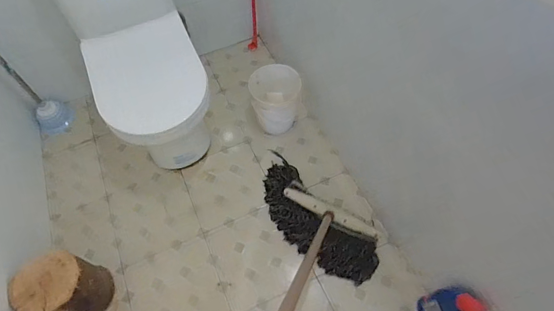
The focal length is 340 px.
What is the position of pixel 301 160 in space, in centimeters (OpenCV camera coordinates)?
(9.5, 2.0, 136.3)

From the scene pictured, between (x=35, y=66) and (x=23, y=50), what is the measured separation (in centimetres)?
7.1

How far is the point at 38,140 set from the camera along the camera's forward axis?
1.37 meters

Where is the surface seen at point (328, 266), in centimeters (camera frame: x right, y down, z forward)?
(17.1, 37.0, 114.5)

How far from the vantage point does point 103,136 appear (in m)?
1.42

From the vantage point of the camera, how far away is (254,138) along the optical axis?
4.540ft

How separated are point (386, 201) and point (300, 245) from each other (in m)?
0.34

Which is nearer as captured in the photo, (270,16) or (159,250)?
(159,250)

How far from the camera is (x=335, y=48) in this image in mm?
1281

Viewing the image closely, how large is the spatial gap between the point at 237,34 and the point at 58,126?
92.1 centimetres

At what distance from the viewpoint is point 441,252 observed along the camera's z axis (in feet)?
3.43

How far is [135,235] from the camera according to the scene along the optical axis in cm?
120.6

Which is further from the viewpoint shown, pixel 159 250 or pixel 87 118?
pixel 87 118

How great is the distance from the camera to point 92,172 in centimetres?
132.3

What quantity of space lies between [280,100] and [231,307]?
0.81 metres

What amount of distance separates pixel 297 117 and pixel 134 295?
888 mm

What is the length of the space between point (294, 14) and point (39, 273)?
122.9 centimetres

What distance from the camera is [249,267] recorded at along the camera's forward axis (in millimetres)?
1152

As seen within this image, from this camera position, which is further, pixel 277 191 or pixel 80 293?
pixel 277 191

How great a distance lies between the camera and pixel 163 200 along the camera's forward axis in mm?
1271

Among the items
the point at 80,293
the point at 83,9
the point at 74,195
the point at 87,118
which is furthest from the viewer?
the point at 87,118

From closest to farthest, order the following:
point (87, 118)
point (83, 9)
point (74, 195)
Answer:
point (83, 9)
point (74, 195)
point (87, 118)

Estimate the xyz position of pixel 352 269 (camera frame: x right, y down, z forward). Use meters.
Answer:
(0.249, 0.377, 1.141)
